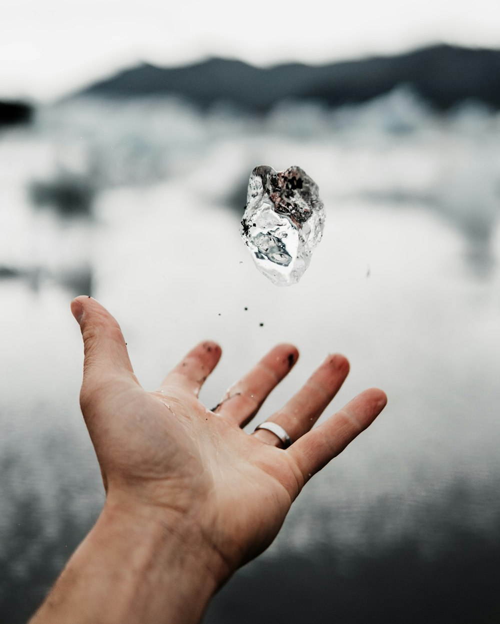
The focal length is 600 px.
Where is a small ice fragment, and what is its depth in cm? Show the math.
Pixel: (282, 222)
Opposite edges: (282, 171), (283, 284)
Span in the image = sqrt((283 - 282)^2 + (284 - 171)^2) = 113 px
Real span ≈ 4.8 cm
Distance = focal length * real span / span in the image = 600 * 4.8 / 113 = 25.5 cm
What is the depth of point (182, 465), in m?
0.20
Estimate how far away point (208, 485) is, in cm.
20.2
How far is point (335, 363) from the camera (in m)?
0.28
